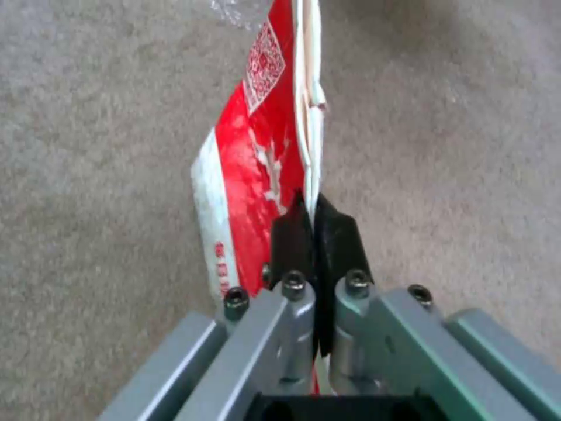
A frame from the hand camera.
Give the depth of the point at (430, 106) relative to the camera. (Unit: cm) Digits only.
27.9
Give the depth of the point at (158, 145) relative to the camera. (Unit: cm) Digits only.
18.7
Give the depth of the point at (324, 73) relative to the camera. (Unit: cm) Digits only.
25.1
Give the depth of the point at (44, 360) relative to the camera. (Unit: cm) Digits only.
13.7
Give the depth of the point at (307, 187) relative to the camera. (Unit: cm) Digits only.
12.7
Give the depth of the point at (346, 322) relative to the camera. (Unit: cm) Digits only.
8.9
